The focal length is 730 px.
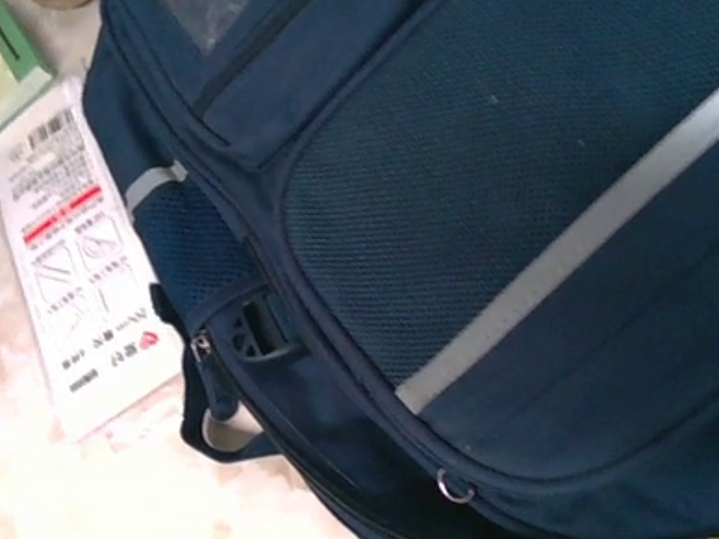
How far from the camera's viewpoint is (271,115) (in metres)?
0.284

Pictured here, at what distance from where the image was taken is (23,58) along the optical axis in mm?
449

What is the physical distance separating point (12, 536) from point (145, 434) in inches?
3.49

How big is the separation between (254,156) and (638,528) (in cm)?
18.8

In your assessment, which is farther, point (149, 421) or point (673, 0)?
point (149, 421)

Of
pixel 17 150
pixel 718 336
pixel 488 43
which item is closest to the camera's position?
pixel 718 336

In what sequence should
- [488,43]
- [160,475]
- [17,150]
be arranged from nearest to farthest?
1. [488,43]
2. [160,475]
3. [17,150]

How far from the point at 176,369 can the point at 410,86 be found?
0.183m

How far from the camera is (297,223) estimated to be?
10.11 inches

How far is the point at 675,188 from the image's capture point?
0.196m

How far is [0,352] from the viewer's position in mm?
391

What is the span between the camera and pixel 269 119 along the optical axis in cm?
28.4

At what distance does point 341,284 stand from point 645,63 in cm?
11.2

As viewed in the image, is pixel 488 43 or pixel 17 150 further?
pixel 17 150

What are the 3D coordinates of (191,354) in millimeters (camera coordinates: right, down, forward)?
(-76, 39, 325)

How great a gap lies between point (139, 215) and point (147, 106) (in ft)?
0.171

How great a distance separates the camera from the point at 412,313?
230 millimetres

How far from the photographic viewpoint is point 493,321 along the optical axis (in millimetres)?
215

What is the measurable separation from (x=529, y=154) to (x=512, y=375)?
6.5 cm

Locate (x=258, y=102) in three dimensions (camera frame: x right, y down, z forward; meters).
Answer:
(-0.040, -0.065, 0.289)

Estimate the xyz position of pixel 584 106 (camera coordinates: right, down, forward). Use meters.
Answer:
(0.064, -0.047, 0.214)

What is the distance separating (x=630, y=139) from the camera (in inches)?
8.06
